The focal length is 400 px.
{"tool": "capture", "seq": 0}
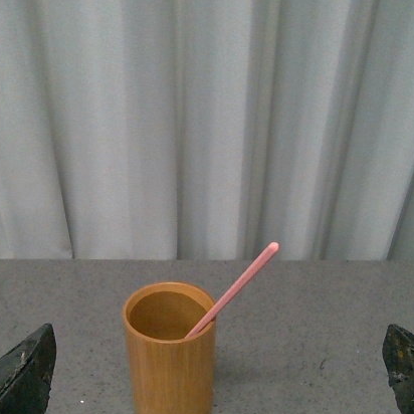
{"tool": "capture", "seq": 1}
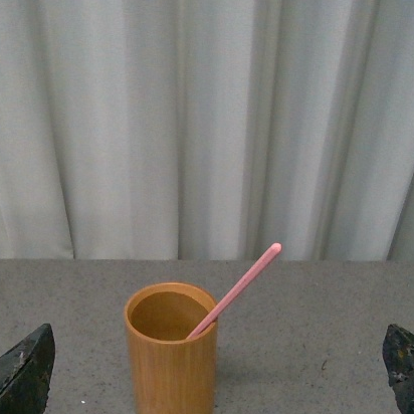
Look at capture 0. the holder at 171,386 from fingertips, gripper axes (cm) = 1.5 to the left, 20.5 down and 15.8 forward
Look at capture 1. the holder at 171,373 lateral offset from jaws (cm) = 1.4 to the left
